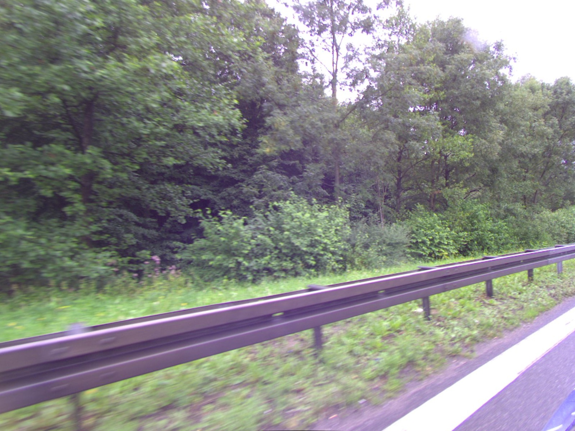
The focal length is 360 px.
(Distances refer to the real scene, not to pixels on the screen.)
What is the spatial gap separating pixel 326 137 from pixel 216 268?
17.4 feet

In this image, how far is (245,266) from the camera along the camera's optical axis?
935 cm

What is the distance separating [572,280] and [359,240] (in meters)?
5.97

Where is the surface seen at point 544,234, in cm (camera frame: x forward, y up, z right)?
(2113, -111, 1564)

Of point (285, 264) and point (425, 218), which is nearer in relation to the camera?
point (285, 264)

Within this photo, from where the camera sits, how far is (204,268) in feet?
31.8

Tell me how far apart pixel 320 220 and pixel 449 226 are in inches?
285

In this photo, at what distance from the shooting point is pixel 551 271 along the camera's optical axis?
324 inches

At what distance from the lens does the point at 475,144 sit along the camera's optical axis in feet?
50.3

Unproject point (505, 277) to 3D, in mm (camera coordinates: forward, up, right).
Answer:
(7412, -1271, 4615)

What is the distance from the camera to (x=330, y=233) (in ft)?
33.6

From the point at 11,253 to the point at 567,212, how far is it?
33.7m

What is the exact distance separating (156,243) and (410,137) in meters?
16.2

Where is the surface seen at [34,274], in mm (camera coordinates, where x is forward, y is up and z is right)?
(7100, -1099, -4887)

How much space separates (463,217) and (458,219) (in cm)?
65

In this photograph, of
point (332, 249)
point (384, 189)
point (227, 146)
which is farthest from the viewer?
point (384, 189)

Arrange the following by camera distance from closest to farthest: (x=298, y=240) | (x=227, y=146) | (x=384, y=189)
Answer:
(x=298, y=240) → (x=227, y=146) → (x=384, y=189)

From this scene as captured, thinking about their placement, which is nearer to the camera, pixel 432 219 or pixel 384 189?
pixel 432 219

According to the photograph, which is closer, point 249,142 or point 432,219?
point 432,219

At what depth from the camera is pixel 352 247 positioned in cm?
1124

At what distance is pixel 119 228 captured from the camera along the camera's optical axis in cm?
1935

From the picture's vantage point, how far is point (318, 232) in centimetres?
1007

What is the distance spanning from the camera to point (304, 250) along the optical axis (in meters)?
10.1
